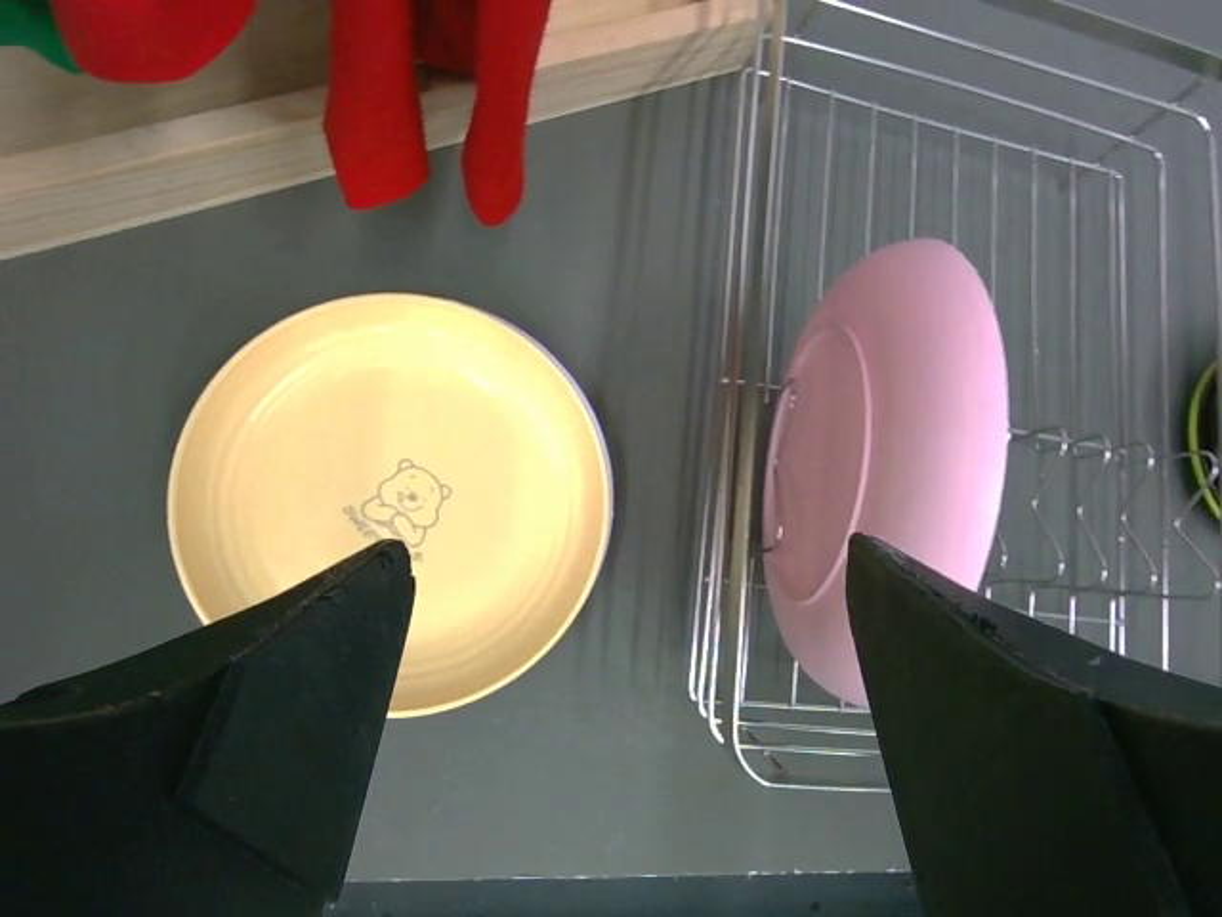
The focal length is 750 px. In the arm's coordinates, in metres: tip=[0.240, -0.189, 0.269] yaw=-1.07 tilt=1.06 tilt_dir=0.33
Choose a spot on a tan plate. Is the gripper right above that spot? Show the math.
Tan plate: pixel (388, 415)
Where the gripper would land: (491, 574)
Offset right in the image ≈ -0.055 m
Offset up in the image ≈ 0.079 m
Image right, in the arm's axes = (cos(yaw), sin(yaw)) = (cos(-1.07), sin(-1.07)) = (0.480, -0.877)
Image up, in the arm's axes = (-sin(yaw), cos(yaw)) = (0.877, 0.480)
Move = offset right × image right + offset up × image up = -0.055 × (0.480, -0.877) + 0.079 × (0.877, 0.480) = (0.043, 0.086) m
New position = tip + move = (0.240, -0.189) + (0.043, 0.086) = (0.283, -0.103) m
Distance to move = √(0.043² + 0.086²) = 0.096 m
Lined up (within 0.02 m)? 0.096 ≥ 0.02, so no
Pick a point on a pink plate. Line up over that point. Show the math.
Pink plate: pixel (888, 440)
Where the gripper would land: (491, 574)
Offset right in the image ≈ 0.116 m
Offset up in the image ≈ 0.044 m
Image right, in the arm's axes = (cos(yaw), sin(yaw)) = (cos(-1.07), sin(-1.07)) = (0.480, -0.877)
Image up, in the arm's axes = (-sin(yaw), cos(yaw)) = (0.877, 0.480)
Move = offset right × image right + offset up × image up = 0.116 × (0.480, -0.877) + 0.044 × (0.877, 0.480) = (0.094, -0.081) m
New position = tip + move = (0.240, -0.189) + (0.094, -0.081) = (0.334, -0.270) m
Distance to move = √(0.094² + (-0.081)²) = 0.124 m
Already lined up (within 0.02 m)? 0.124 ≥ 0.02, so no
